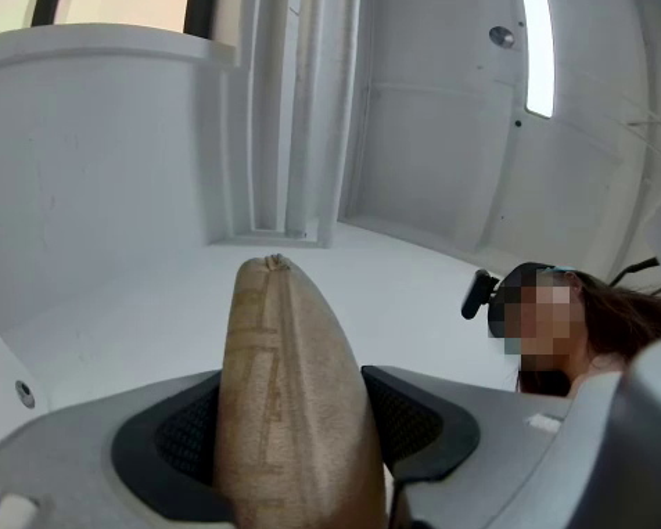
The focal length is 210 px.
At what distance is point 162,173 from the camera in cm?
68.4

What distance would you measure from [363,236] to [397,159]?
43.17 inches

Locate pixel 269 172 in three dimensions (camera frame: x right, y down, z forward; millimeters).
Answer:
(-350, -551, 1143)

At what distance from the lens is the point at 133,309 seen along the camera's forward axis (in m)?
0.525

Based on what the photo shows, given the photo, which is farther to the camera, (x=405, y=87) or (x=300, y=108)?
(x=405, y=87)

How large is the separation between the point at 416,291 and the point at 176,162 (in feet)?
3.960

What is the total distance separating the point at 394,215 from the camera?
2.209 metres

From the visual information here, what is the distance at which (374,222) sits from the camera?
2.193m

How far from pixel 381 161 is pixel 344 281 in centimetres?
167.8

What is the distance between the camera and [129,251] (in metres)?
0.656

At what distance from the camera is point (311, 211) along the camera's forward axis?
4.486ft

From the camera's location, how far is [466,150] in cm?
164.7

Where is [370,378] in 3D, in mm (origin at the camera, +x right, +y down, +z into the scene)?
(18, 49, 84)

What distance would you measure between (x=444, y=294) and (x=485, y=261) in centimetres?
142.5

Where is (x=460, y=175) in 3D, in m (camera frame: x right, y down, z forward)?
(1.230, -0.825, 1.754)

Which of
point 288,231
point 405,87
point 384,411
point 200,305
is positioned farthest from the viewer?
point 405,87

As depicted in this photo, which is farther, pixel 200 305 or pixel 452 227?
pixel 452 227

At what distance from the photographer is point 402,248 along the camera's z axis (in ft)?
4.374

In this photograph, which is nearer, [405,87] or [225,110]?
[225,110]

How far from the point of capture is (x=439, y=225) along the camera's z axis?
2.027m

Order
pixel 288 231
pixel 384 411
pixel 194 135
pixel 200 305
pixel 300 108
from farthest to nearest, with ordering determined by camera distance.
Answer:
pixel 288 231 > pixel 300 108 > pixel 194 135 > pixel 200 305 > pixel 384 411

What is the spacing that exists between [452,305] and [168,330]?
3.499 feet

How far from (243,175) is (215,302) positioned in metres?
0.774
